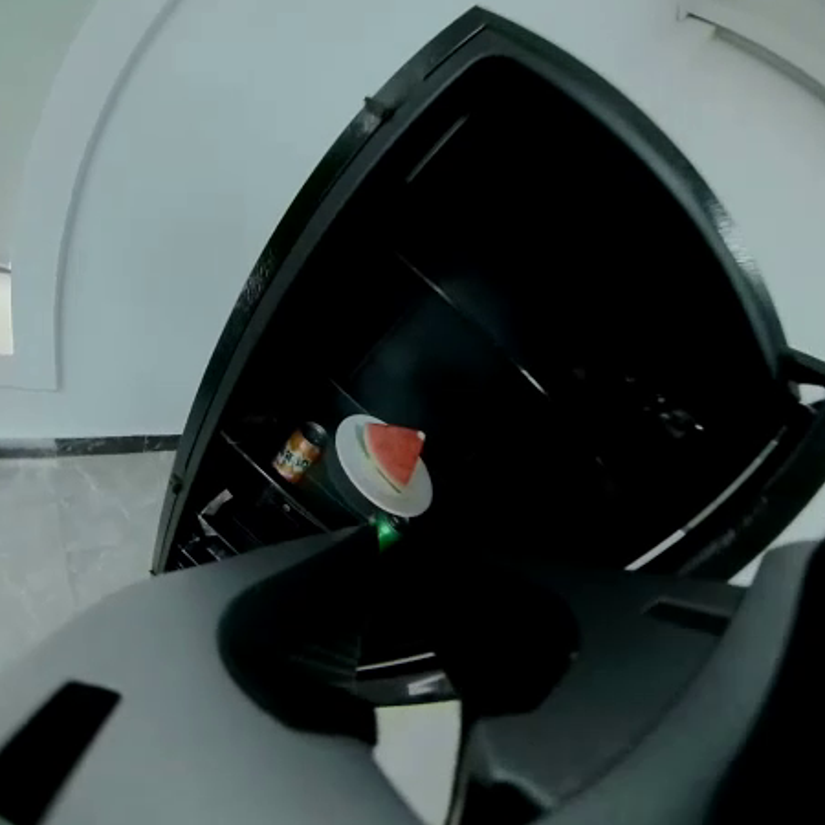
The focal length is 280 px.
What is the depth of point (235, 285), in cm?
54.6
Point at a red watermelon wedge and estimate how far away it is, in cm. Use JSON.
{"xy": [396, 448], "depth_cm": 32.9}
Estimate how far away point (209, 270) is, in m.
0.486
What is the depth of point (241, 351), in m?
0.203
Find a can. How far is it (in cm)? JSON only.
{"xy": [307, 440], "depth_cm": 45.5}
